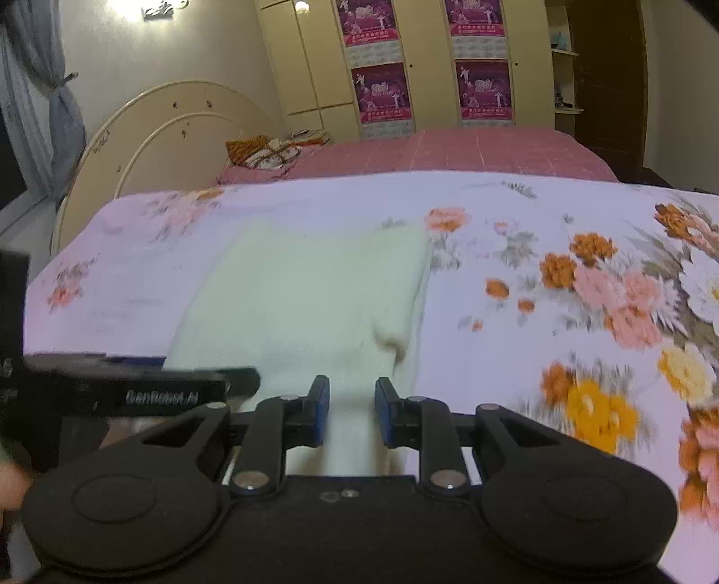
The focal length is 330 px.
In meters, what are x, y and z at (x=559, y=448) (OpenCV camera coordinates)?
(0.046, 0.032, 0.061)

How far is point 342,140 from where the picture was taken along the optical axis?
2473 millimetres

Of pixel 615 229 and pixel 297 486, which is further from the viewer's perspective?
pixel 615 229

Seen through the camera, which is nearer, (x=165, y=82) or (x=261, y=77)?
(x=165, y=82)

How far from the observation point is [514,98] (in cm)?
193.4

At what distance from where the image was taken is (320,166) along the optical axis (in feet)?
5.557

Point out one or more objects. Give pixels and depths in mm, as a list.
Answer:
- patterned pillow (270, 151): 1788 mm
- cream arched headboard (180, 130): 1351 mm
- pink checked sheet (472, 151): 1368 mm

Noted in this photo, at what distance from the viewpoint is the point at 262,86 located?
6.724 ft

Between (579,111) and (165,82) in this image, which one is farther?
(579,111)

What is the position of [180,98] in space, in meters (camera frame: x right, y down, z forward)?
(-0.900, -1.072, 1.299)

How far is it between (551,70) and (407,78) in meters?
1.119

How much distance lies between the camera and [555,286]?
0.857 ft

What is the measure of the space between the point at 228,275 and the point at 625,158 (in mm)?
3661

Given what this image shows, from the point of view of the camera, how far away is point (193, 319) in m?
0.253

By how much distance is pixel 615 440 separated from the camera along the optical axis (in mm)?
149

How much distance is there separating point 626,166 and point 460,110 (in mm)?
1905

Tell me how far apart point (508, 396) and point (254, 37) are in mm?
2809

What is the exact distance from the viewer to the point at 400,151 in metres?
1.605
